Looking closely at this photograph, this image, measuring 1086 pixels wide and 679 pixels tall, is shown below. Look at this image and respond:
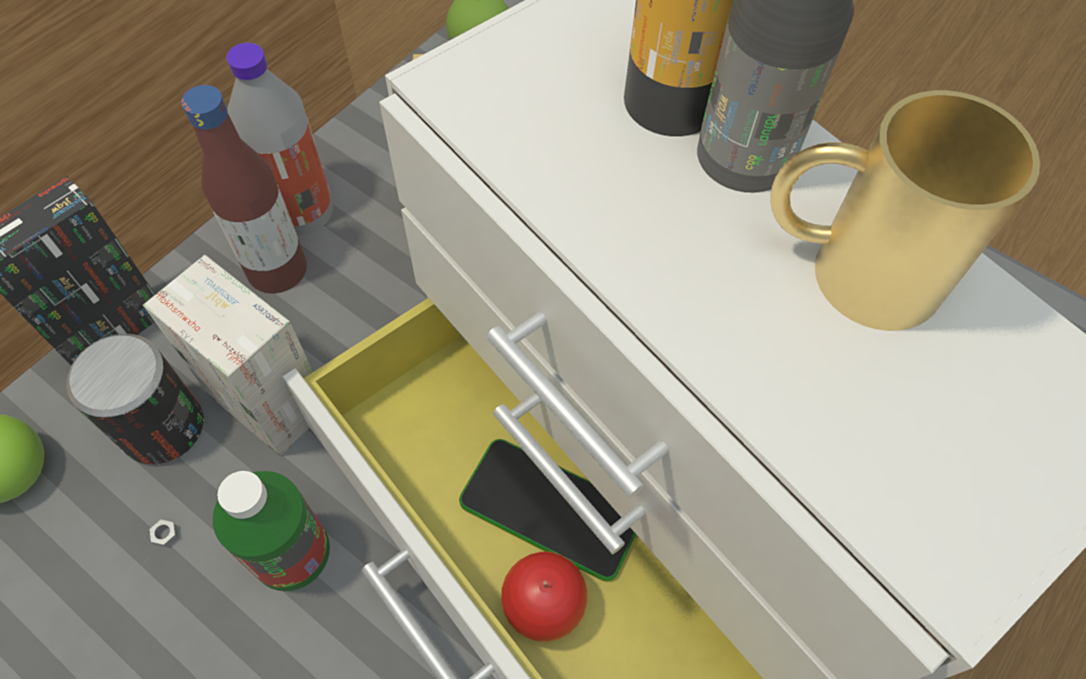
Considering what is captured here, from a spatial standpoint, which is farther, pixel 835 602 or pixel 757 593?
pixel 757 593

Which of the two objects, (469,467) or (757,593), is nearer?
(757,593)

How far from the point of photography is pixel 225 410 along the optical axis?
2.618 ft

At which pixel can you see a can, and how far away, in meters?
(136,399), 0.682 meters

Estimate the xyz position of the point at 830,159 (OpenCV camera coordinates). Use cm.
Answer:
(13.4, -8.4, 41.0)

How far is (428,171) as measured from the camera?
21.66 inches

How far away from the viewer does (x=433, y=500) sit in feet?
2.46

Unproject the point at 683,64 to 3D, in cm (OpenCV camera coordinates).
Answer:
(7.7, -15.0, 47.8)

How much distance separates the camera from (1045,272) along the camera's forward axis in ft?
5.52

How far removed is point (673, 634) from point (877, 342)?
1.121 feet

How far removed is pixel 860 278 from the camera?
1.441 ft

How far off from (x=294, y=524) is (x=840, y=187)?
438mm

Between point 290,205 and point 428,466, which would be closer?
point 428,466

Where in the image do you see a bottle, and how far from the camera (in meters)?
(279, 137), 0.776 meters

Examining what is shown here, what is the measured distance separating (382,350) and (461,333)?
0.292ft

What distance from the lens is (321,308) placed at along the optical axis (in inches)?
33.58

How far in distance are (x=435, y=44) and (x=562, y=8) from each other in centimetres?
49.0

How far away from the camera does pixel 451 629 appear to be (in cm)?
70.6

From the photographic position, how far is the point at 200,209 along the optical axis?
4.608 ft
